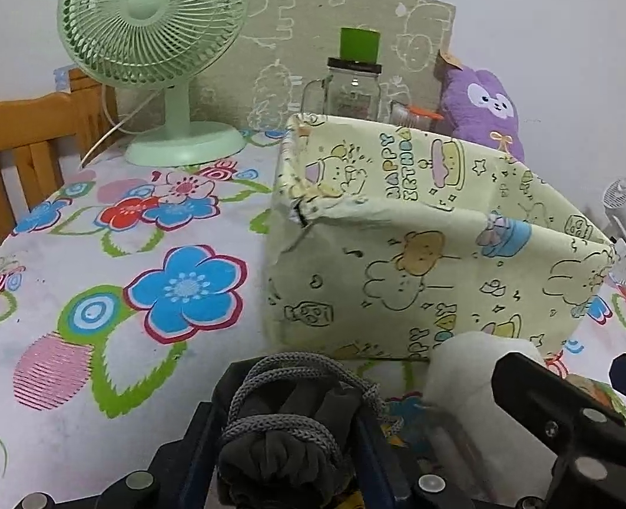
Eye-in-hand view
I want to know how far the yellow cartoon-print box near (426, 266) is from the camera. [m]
0.158 m.

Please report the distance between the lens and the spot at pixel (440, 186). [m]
Looks like 0.290 m.

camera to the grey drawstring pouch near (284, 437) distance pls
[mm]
About 86 mm from the camera.

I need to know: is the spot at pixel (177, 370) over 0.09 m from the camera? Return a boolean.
True

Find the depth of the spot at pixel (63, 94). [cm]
47.1 cm.

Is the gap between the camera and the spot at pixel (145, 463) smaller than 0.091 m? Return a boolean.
False

